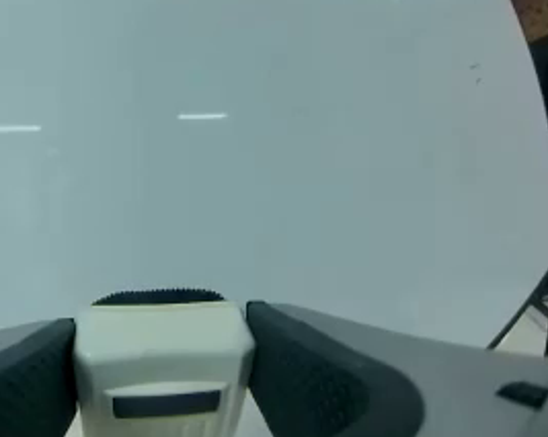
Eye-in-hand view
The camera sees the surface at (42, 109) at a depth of 14 cm.
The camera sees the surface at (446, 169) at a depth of 36 cm.
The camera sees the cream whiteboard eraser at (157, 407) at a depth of 8 cm.
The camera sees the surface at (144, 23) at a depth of 17 cm.
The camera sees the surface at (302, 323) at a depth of 8 cm.
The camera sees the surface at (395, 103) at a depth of 31 cm.
